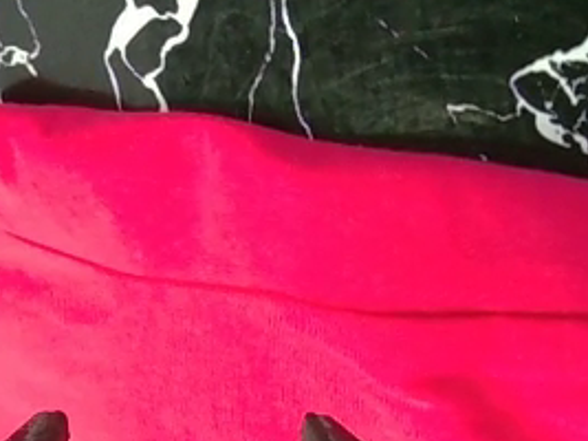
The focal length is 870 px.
Tell me how far into the scene the spot at pixel column 534, row 338 sits, measured from the camera. Report lengths in meters. A rough figure will do. Answer: I'd say 0.17 meters.
Say how far the spot at pixel column 84, row 347 is from the spot at pixel column 335, row 382. Report lengths in meters. A rough figure will do. Answer: ~0.08 meters
please estimate depth for the spot at pixel column 278, row 49
Report lengths in meters. A rough figure will do. Answer: Looks like 0.19 meters.
Say whether the spot at pixel column 439, row 252 is located less than 0.1 meters from the camera that shot this. Yes or no? Answer: No
From this vantage point, how far off is the spot at pixel column 344, row 274? Report lengths in meters. A rough figure will do. Answer: About 0.19 meters.
What's the depth to the spot at pixel column 84, row 347? Report lengths in meters. A rough figure will do. Answer: About 0.24 meters from the camera.
